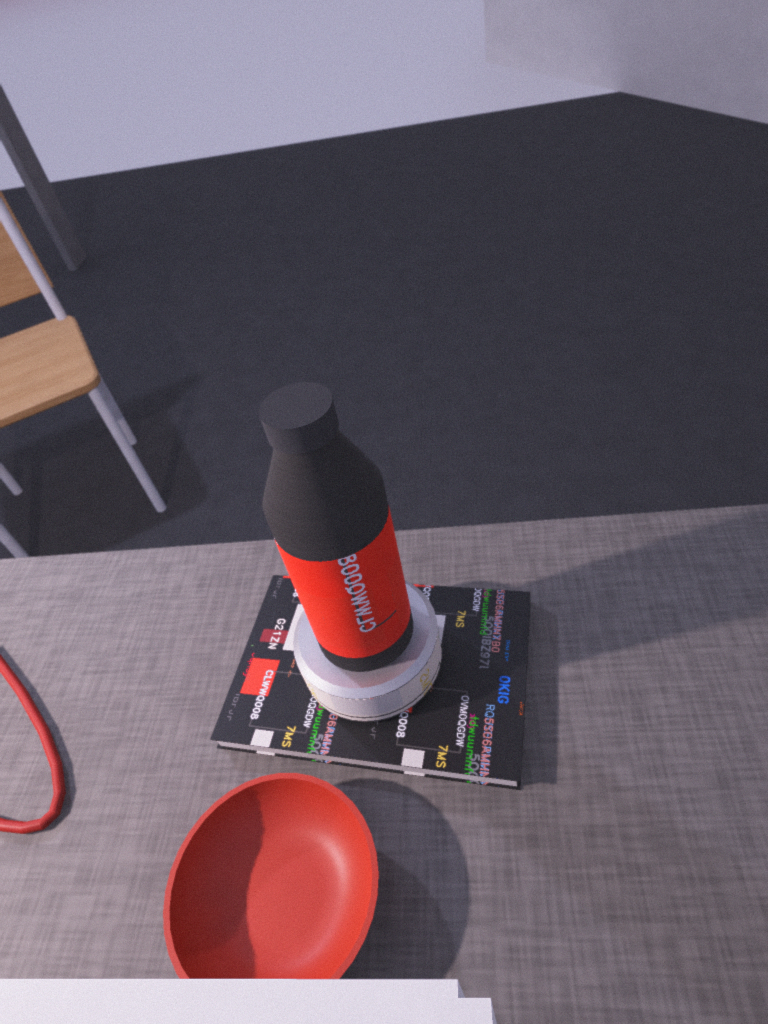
farther target (the bottle near [334, 531], pixel [462, 694]):
pixel [462, 694]
farther target (pixel [550, 106], the book near [415, 740]):
pixel [550, 106]
farther target (the bowl near [272, 884], pixel [406, 573]):
pixel [406, 573]
farther target (pixel [174, 279], pixel [295, 945]):
pixel [174, 279]
farther target (pixel [333, 960], pixel [411, 699]):
pixel [411, 699]
dist the bowl near [272, 884] to the book near [415, 740] (meters):
0.10
